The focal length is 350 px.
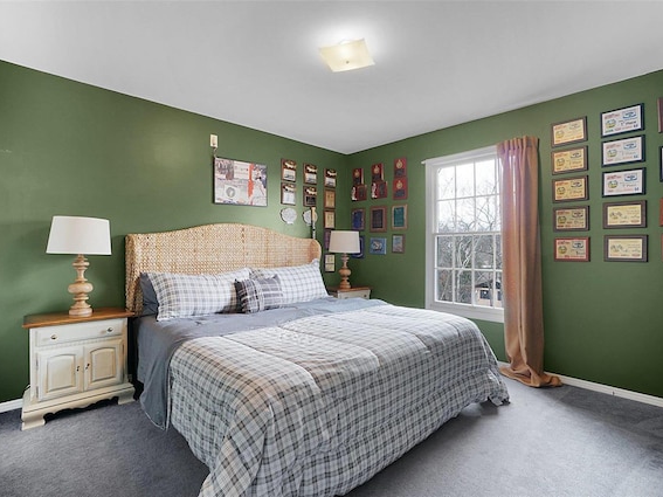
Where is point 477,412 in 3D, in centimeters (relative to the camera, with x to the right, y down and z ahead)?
(106, 119, 254)

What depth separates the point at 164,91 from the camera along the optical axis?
9.85 ft

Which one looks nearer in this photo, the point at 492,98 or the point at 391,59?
the point at 391,59

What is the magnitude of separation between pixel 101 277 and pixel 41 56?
167cm

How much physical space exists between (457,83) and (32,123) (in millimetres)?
3320

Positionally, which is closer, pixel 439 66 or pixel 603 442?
pixel 603 442

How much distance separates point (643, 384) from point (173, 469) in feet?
11.0

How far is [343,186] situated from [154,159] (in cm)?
247

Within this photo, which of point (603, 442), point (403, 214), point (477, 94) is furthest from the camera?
point (403, 214)

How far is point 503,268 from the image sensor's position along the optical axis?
3.32 metres

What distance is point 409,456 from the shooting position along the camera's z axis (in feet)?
6.57

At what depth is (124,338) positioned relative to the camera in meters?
2.70

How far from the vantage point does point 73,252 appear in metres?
2.41

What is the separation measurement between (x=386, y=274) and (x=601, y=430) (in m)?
2.60

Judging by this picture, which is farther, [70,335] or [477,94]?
[477,94]

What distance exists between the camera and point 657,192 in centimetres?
263

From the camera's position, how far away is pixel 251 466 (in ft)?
4.37

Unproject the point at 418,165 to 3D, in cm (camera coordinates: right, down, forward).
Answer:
(102, -98, 413)

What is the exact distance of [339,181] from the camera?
4871 millimetres

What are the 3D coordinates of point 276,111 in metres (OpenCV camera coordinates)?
(-0.54, -1.34, 3.44)

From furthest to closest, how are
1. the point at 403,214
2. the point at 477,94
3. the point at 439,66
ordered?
the point at 403,214 → the point at 477,94 → the point at 439,66

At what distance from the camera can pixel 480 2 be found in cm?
192

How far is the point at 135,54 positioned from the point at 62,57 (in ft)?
1.82
